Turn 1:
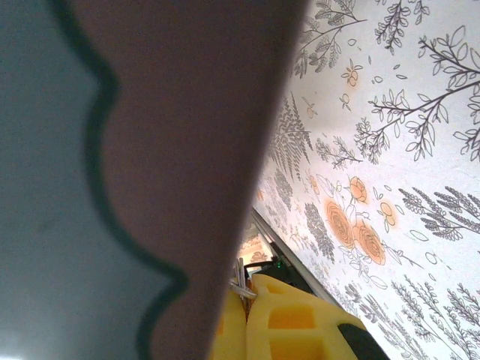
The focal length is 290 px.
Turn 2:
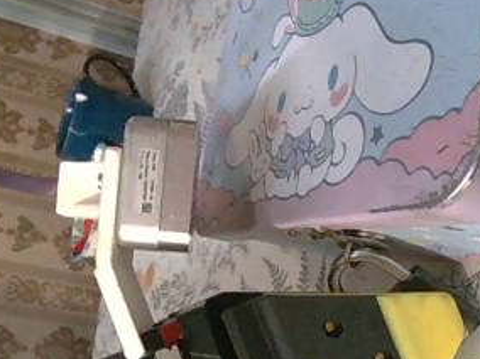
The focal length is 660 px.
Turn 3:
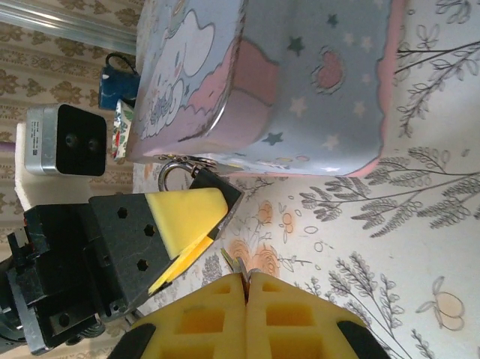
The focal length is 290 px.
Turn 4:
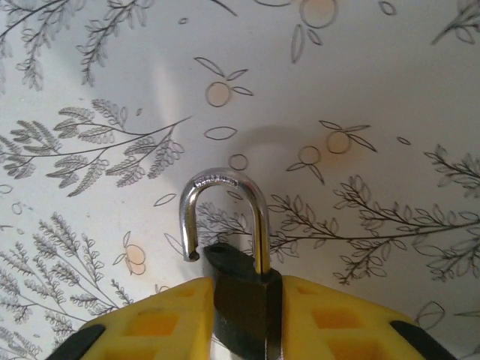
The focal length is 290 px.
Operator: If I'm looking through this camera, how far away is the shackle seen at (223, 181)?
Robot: 0.088 m
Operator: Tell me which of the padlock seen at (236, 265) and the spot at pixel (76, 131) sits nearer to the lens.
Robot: The padlock seen at (236, 265)
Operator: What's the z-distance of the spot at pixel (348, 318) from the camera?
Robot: 0.071 m
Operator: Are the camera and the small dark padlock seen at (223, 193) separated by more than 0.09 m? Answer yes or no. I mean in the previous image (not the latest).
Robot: Yes
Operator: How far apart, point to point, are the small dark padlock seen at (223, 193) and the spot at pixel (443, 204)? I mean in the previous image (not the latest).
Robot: 0.101 m
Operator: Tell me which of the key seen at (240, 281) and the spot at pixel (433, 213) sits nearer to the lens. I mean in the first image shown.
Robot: The key seen at (240, 281)
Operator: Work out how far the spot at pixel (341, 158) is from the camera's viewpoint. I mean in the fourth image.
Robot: 0.086 m
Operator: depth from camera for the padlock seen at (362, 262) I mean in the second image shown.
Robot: 0.229 m
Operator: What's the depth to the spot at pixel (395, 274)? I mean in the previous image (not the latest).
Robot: 0.128 m
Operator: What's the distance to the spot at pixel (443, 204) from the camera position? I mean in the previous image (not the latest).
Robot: 0.113 m
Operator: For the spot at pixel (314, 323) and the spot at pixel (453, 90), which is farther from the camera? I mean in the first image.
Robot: The spot at pixel (453, 90)
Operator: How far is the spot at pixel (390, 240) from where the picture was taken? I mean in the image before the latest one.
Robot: 0.131 m
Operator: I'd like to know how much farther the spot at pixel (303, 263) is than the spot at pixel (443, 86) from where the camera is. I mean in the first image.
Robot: 0.308 m
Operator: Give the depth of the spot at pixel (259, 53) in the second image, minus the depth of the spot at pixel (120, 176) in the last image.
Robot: 0.145 m
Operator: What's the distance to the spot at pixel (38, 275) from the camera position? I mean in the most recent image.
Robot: 0.144 m
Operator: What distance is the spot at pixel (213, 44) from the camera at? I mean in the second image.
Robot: 0.581 m
